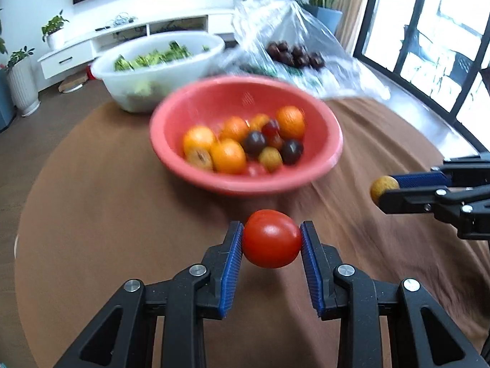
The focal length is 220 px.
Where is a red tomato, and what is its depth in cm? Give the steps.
Position in the image: (271, 237)
Opposite edges: (267, 268), (277, 211)
Size in pixels = √((277 − 267)² + (268 − 211)²) = 58 px
Physical size ≈ 3.1 cm
Distance = focal length × physical size ÷ size in pixels = 220 × 3.1 ÷ 58 = 11.8 cm
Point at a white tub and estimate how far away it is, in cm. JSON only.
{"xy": [139, 90], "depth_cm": 25.5}
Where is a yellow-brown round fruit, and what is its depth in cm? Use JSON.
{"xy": [384, 183], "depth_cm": 16.1}
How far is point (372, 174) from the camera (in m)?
0.270
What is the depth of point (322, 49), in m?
0.408
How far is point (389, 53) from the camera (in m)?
2.036
